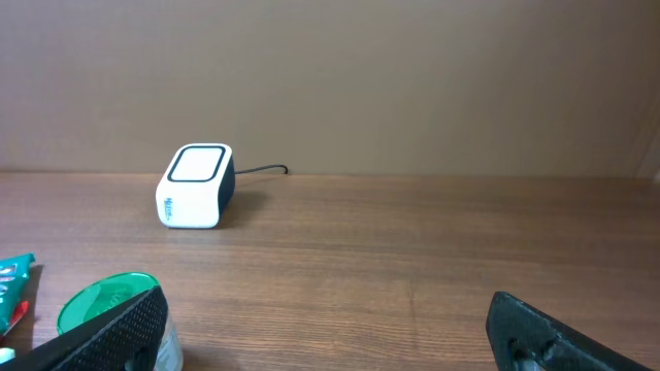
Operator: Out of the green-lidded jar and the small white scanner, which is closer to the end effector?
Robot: the green-lidded jar
